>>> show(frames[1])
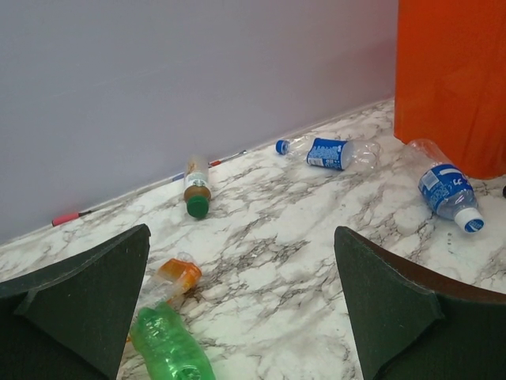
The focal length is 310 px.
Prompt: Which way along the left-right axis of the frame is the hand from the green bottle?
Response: right

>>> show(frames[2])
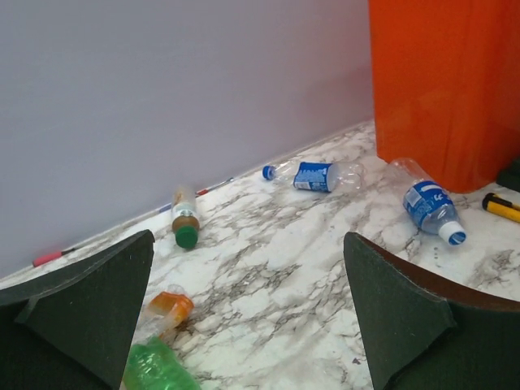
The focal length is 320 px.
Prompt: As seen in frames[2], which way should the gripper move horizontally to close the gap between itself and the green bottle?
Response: left

